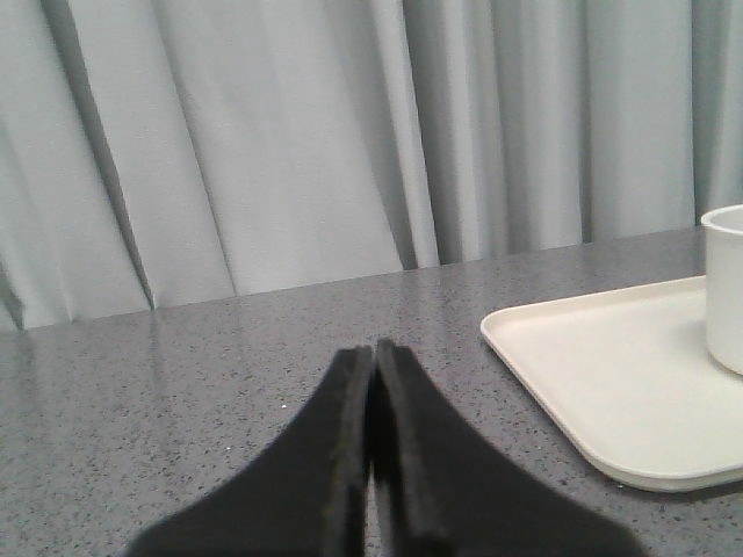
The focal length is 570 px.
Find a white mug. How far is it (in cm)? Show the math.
Pixel: (726, 333)
Endpoints: (722, 208), (722, 363)
Apparent span = 363 - 208 = 155 px
True span: about 9.6 cm
Depth = focal length * true span / apparent span = 570 * 9.6 / 155 = 35.3 cm
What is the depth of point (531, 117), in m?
0.648
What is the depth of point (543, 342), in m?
0.408
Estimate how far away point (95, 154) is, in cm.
58.9
